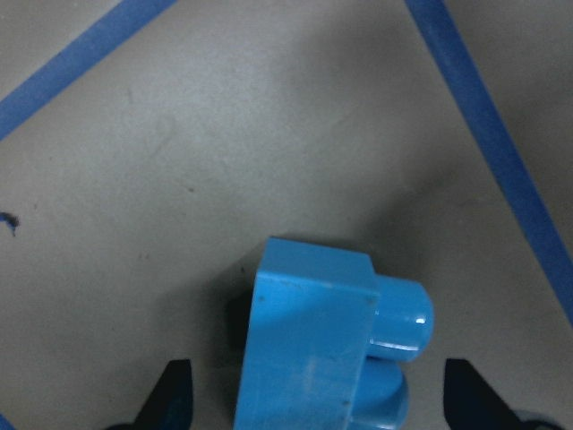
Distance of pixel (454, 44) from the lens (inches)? 5.1 in
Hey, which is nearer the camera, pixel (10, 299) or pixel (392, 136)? Pixel (392, 136)
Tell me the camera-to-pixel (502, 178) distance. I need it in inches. 5.5 in
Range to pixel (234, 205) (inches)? 5.8 in
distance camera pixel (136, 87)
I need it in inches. 5.5 in
